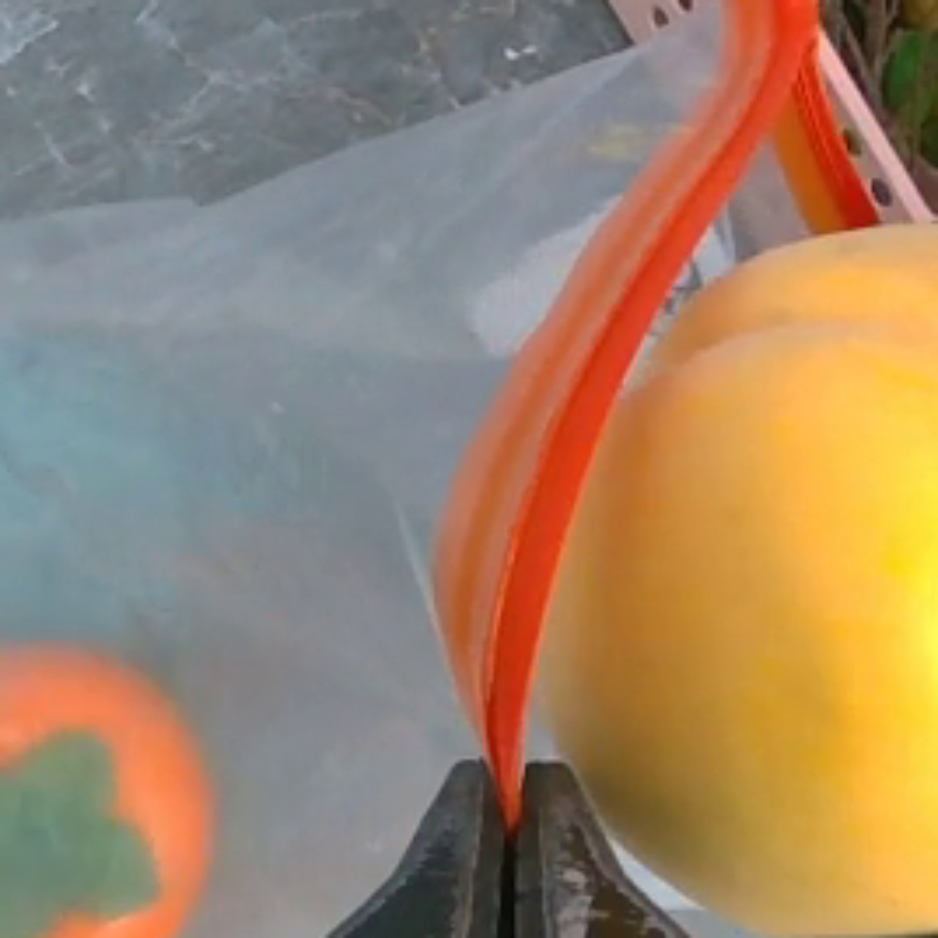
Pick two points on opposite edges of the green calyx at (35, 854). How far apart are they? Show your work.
Actual span ≈ 3.8 cm
Edges: (1, 768), (60, 918)
Span in pixels = √((60 - 1)² + (918 - 768)²) = 161 px
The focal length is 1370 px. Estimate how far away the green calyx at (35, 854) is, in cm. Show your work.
Depth = focal length · actual span / span in pixels = 1370 · 3.8 / 161 = 32.3 cm
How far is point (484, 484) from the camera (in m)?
0.133
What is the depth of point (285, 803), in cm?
33.0
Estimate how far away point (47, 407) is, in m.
0.337
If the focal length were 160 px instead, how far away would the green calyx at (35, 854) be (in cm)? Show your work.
Depth = focal length · actual span / span in pixels = 160 · 3.8 / 161 = 3.8 cm
